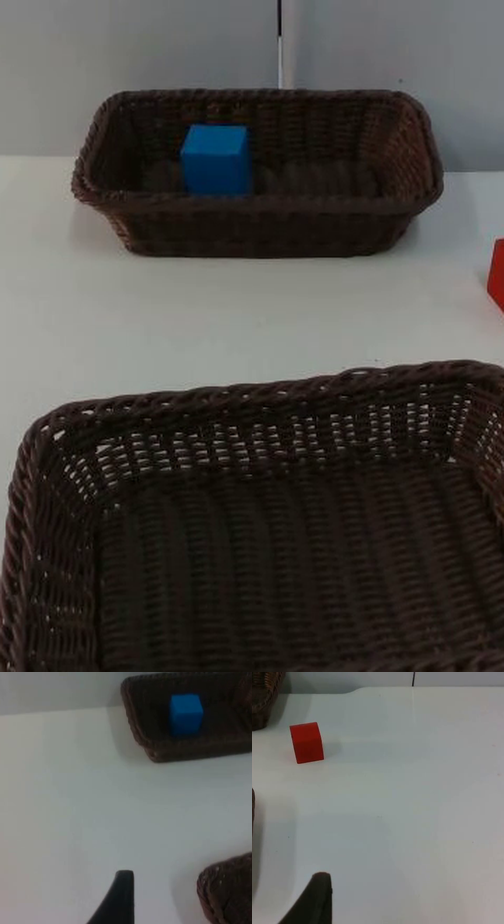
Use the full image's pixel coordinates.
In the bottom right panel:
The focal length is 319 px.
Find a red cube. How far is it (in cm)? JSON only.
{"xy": [306, 742], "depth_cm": 53.3}
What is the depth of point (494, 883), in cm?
40.6
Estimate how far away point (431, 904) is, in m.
0.392
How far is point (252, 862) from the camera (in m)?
0.442
